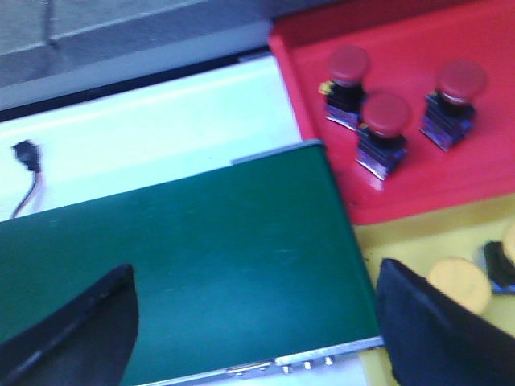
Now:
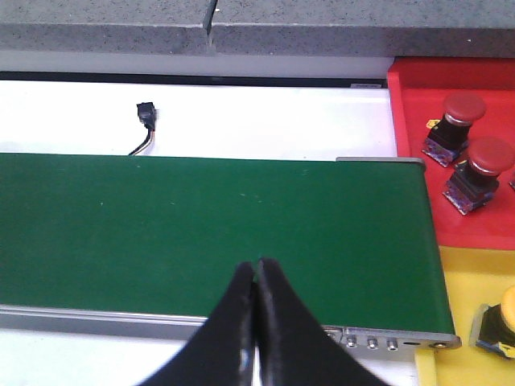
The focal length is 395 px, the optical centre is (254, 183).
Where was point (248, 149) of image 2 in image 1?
[145, 166]
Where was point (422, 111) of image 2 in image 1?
[316, 71]
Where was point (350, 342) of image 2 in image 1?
[286, 370]
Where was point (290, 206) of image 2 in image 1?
[191, 235]
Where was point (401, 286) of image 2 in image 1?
[324, 294]
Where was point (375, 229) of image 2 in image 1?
[286, 235]
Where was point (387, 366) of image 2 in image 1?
[340, 368]
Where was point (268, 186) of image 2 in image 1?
[163, 218]
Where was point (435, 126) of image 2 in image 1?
[329, 90]
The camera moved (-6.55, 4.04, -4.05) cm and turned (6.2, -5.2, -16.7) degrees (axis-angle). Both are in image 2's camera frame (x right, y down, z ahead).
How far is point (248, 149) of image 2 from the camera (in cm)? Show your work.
In image 1: (145, 166)
Lens distortion: small
Corrected for the turn = (145, 166) rotated by (-6.2, 5.2, 16.7) degrees = (186, 183)
Disparity in x = 186 − 248 = -62 px
Pixels from centre = 186 − 254 = -68 px
Depth = (focal length × move right − pixels from centre × move ahead) ÷ disparity = (395 × (-6.55) − (-68) × (-4.05)) ÷ (-62) = (-2587.25 − 275.4) ÷ (-62) = -2862.65 ÷ (-62) = 46.2 cm
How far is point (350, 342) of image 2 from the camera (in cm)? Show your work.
In image 1: (286, 370)
Lens distortion: small
Corrected for the turn = (286, 370) rotated by (-6.2, 5.2, 16.7) degrees = (259, 433)
Disparity in x = 259 − 350 = -91 px
Pixels from centre = 259 − 254 = 5 px
Depth = (focal length × move right − pixels from centre × move ahead) ÷ disparity = (395 × (-6.55) − 5 × (-4.05)) ÷ (-91) = (-2587.25 − (-20.25)) ÷ (-91) = -2567 ÷ (-91) = 28.2 cm
